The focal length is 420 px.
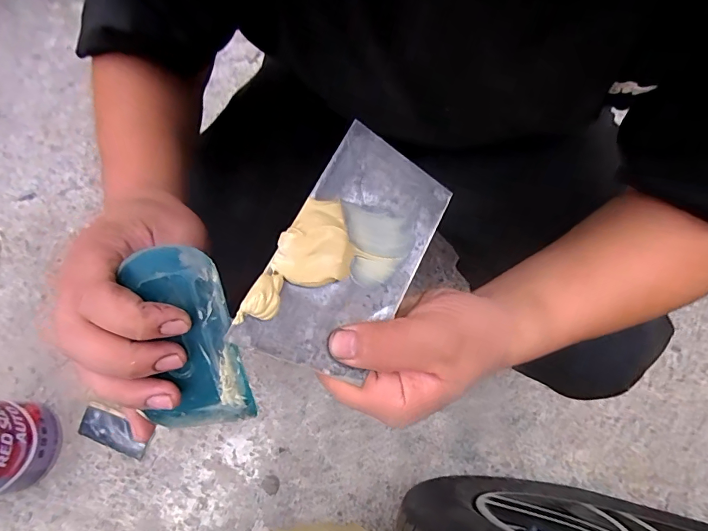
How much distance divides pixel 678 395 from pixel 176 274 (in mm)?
928

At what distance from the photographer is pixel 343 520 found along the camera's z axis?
721 mm

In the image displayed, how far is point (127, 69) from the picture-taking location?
0.342 meters

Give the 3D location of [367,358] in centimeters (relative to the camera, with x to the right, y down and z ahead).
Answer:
(0.6, 4.6, 20.7)

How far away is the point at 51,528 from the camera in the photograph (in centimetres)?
71.6

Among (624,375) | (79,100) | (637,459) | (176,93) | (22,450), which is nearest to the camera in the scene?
(176,93)

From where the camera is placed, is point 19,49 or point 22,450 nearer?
point 22,450

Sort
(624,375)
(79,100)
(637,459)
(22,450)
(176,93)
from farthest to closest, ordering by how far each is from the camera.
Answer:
(79,100) → (637,459) → (22,450) → (624,375) → (176,93)

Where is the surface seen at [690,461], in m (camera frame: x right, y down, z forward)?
(0.590, 0.345, 0.750)

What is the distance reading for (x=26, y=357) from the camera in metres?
0.813

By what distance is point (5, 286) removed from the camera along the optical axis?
0.861 m

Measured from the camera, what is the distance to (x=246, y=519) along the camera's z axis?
2.368 ft

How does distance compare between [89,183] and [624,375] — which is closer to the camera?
[624,375]

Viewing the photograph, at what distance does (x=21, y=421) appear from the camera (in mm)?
692

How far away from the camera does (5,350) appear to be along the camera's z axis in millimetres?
821

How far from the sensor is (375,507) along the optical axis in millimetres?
725

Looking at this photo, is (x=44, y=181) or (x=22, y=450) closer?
(x=22, y=450)

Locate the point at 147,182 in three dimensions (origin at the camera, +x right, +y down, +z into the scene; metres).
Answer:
(-0.147, -0.059, 0.294)

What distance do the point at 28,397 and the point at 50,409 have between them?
0.053 meters

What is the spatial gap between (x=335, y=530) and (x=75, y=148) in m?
1.018

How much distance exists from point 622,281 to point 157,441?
786 millimetres

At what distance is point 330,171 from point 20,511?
91.2 centimetres

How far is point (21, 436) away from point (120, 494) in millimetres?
192
